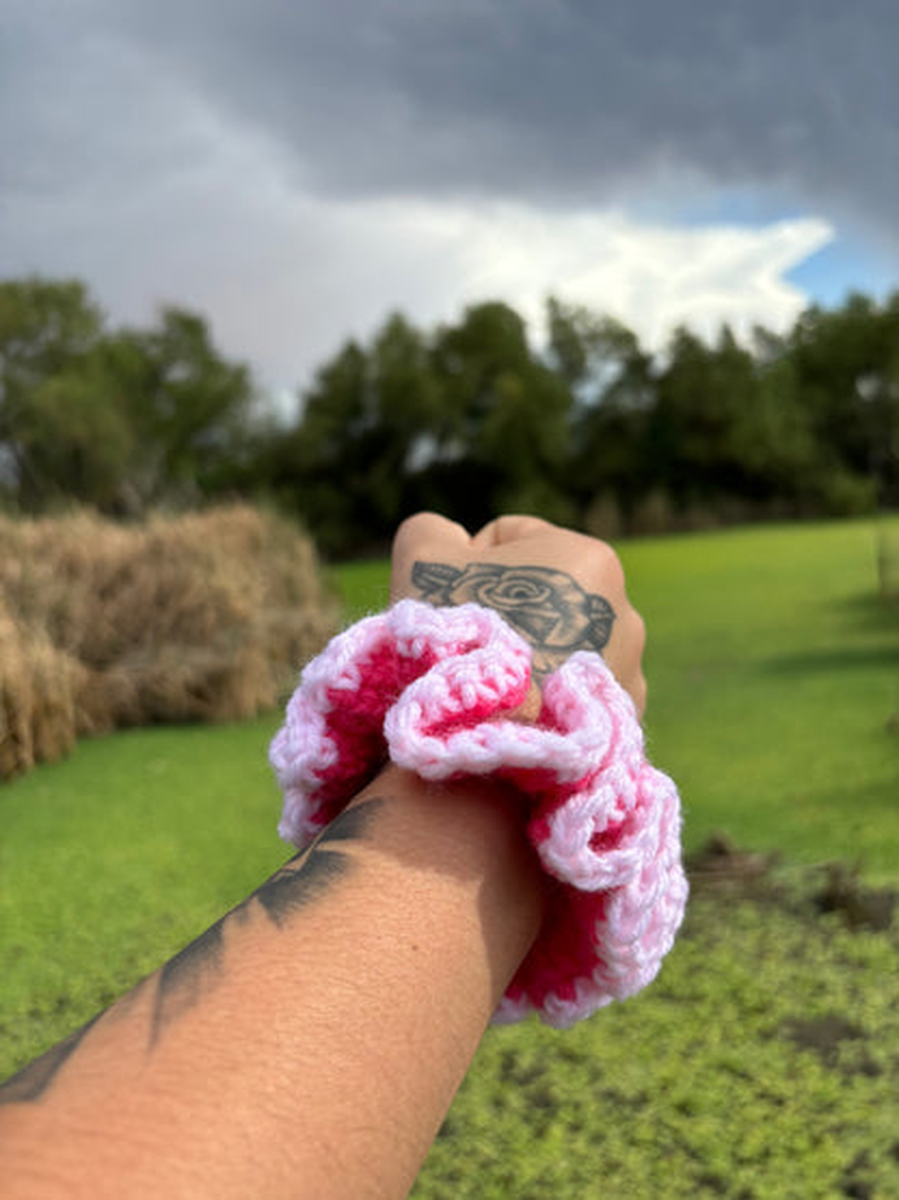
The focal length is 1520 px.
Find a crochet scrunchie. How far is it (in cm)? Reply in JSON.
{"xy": [552, 764], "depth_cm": 36.8}
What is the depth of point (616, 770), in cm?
37.9
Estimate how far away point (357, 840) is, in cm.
36.7
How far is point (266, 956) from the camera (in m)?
0.335
